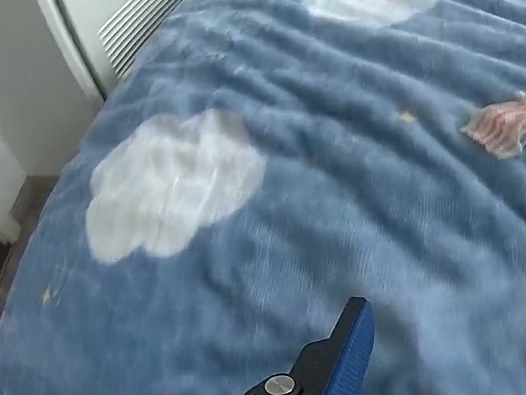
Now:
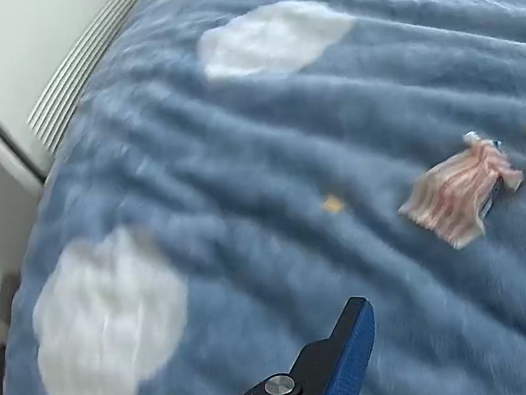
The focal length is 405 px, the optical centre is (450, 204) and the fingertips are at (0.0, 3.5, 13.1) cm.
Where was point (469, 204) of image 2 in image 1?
[514, 130]
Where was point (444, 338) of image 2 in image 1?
[479, 218]
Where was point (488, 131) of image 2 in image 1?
out of view
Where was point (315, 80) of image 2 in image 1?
[404, 35]
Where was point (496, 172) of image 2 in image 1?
out of view
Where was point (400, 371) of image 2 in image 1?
[441, 236]
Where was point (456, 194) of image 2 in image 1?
[506, 122]
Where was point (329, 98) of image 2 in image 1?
[415, 48]
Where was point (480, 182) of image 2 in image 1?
[525, 118]
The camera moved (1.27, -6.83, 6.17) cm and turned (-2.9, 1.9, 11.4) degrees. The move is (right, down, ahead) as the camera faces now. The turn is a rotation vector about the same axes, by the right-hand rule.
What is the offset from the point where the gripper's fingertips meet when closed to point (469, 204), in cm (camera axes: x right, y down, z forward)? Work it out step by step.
In image 1: (514, 130)
Lens distortion: small
Corrected for the turn = (514, 130) rotated by (2.9, -1.9, -11.4) degrees = (483, 99)
Parallax in y = 99 - 204 = -105 px
Pixels from centre = 99 - 204 = -105 px
Depth = (focal length · move down - pixels from centre · move ahead) / parallax = (405 · (-6.83) - (-105) · 6.17) / (-105) = (-2766.15 - (-647.85)) / (-105) = -2118.3 / (-105) = 20.2 cm
Right of the camera = (x - centre x) · depth / focal length = (469 - 450) · 20.2 / 405 = 0.9 cm
Down from the camera = (y - centre y) · depth / focal length = (204 - 204) · 20.2 / 405 = 0.0 cm
From the fingertips = (right, down, depth) - fingertips = (0.9, 0.0, 20.2) - (0.0, 3.5, 13.1) = (0.9, -3.5, 7.1) cm
Between the fingers? no
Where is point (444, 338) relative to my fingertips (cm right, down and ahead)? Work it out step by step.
In image 1: (479, 218)
Lens distortion: small
Corrected for the turn = (479, 218) rotated by (2.9, -1.9, -11.4) degrees = (466, 193)
Parallax in y = 193 - 338 = -145 px
Pixels from centre = 193 - 204 = -11 px
Depth = (focal length · move down - pixels from centre · move ahead) / parallax = (405 · (-6.83) - (-11) · 6.17) / (-145) = (-2766.15 - (-67.87)) / (-145) = -2698.28 / (-145) = 18.6 cm
Right of the camera ≈ -0.3 cm
Down from the camera ≈ 6.4 cm
From the fingertips = (right, down, depth) - fingertips = (-0.3, 6.4, 18.6) - (0.0, 3.5, 13.1) = (-0.3, 2.9, 5.5) cm
Between the fingers? no
